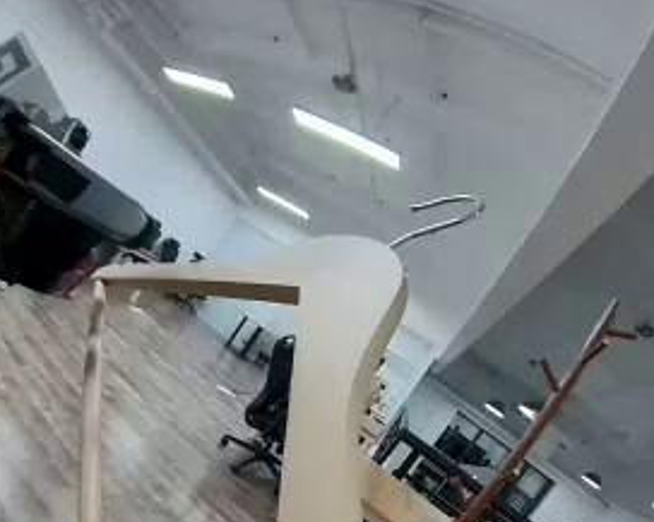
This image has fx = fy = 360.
Q: What distance is the point at (256, 515) from the camera at, in cm? Digits only.
A: 186
Q: Distance of the point at (378, 37) from camera < 130 centimetres? Reply YES or NO.
A: NO
Q: between the point at (609, 277) and the point at (568, 70) which is further from camera
A: point at (609, 277)
Q: Estimate how far from the lens the point at (34, 335) is. [cm] Digits only.
A: 227
Q: Estimate depth: the point at (436, 97). [cm] Digits only.
A: 345
Q: What distance is the point at (647, 294) from the camera at, in cm? Digits only.
A: 285
